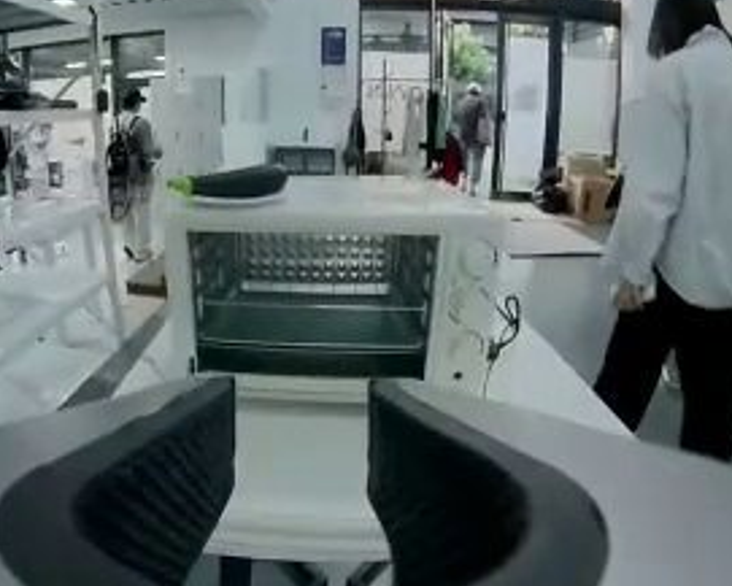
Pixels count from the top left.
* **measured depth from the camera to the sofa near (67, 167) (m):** not found
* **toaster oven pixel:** (322, 282)
